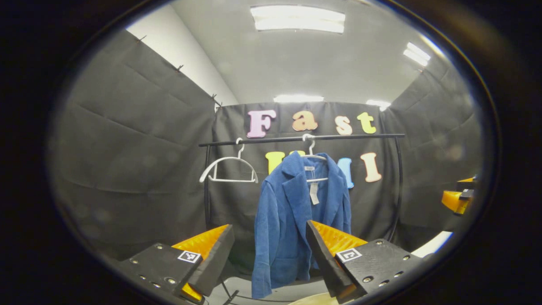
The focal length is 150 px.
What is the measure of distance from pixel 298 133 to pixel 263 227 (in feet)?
3.70

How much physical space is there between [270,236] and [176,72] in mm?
1538

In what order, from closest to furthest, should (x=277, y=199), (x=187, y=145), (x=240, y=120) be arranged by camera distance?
(x=277, y=199)
(x=187, y=145)
(x=240, y=120)

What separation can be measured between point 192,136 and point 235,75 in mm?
2146

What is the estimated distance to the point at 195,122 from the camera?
1165mm

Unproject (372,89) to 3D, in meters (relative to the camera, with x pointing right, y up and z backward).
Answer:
(2.161, 1.514, -2.157)

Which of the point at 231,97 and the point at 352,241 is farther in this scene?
the point at 231,97

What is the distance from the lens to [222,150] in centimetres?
131.1

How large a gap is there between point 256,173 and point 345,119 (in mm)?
1094

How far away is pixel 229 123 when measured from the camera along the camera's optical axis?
144.4 centimetres

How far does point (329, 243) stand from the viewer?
9.6 cm

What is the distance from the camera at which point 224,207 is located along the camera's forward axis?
1.10 metres

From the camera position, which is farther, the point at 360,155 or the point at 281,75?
the point at 281,75

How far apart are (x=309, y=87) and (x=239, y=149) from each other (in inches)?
90.94

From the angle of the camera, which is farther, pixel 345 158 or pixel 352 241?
pixel 345 158

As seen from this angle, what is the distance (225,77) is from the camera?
2.54m

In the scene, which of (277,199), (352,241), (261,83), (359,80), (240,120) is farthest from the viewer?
(261,83)

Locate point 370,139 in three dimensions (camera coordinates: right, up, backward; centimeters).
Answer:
(91.4, 13.7, -107.0)

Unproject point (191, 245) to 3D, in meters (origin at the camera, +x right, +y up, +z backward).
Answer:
(-0.069, -0.093, -0.083)

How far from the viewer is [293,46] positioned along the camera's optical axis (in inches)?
66.26

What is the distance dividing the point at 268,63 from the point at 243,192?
8.127 feet

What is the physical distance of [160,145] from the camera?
769 mm

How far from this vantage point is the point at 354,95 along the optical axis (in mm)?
2542
